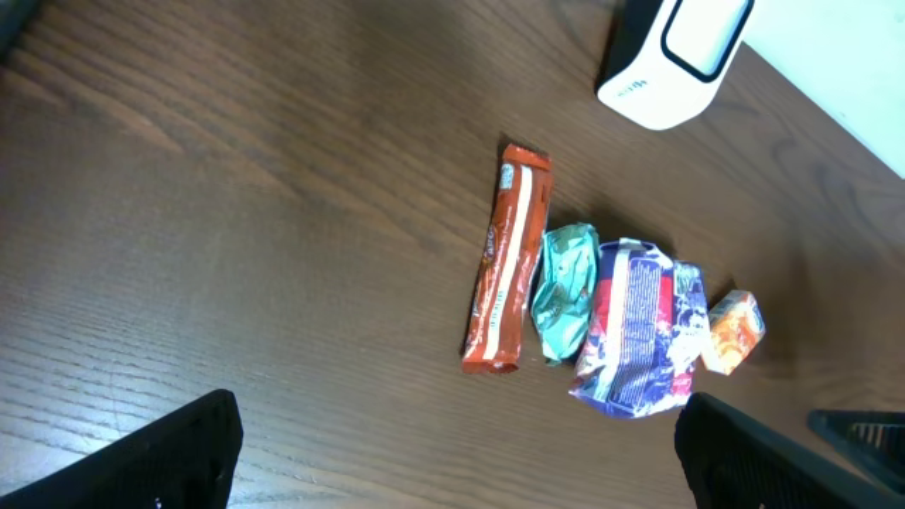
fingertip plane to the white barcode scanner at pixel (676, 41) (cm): 32.3
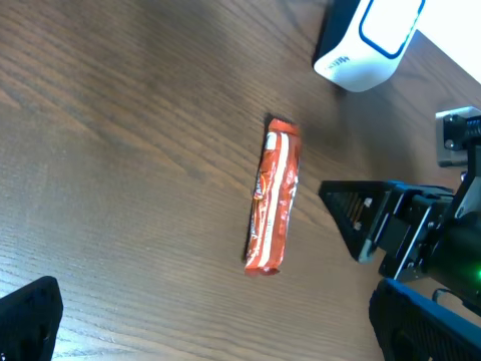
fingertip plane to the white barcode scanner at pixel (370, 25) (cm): 32.3
